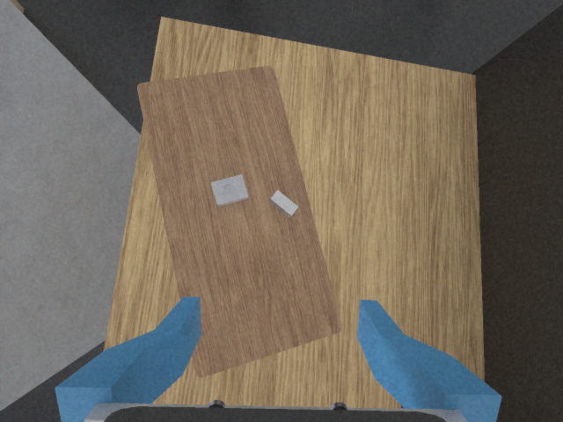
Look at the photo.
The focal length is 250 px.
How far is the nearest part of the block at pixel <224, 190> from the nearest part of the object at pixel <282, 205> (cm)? approx. 4 centimetres
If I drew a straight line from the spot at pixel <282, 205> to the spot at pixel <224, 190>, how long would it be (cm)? approx. 12 centimetres
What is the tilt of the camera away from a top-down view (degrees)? approx. 11°
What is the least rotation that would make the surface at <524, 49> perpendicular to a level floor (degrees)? approx. 0°
